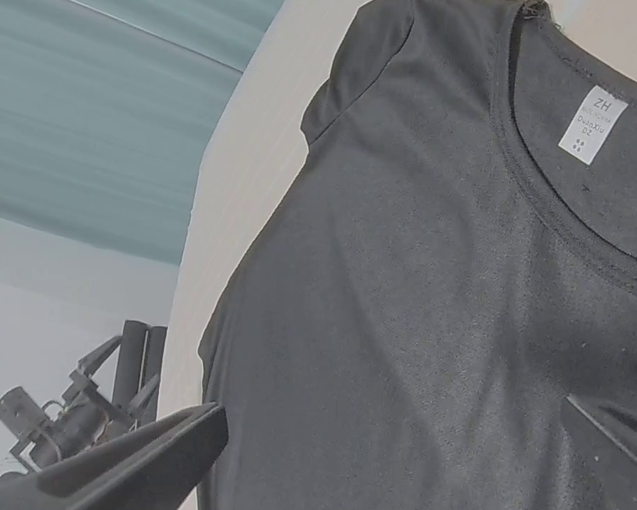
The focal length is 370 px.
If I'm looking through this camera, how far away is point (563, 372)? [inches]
around 4.6 inches
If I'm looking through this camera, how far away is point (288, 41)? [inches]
around 30.6 inches
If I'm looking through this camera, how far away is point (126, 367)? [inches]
around 85.0 inches
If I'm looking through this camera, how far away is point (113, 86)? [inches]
around 67.0 inches
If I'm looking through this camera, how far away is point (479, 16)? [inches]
around 7.5 inches
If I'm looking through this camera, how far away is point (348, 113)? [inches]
around 12.7 inches
